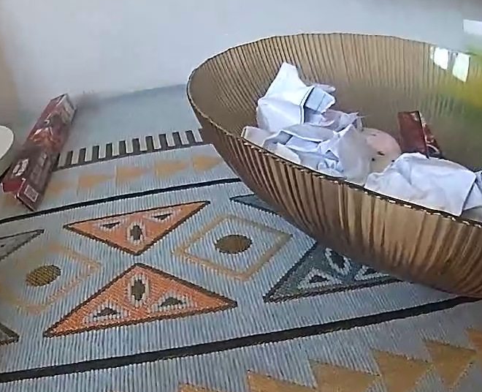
measured distance the gold ribbed bowl at pixel (403, 233) to the surface at (19, 8) - 380 mm
the gold ribbed bowl at pixel (403, 233) z distance from camera - 140 mm
farther target (the surface at (271, 129), the surface at (450, 322)) - the surface at (271, 129)
closer: the surface at (168, 381) or the surface at (433, 30) - the surface at (168, 381)
the surface at (19, 8) z distance from camera - 361 mm
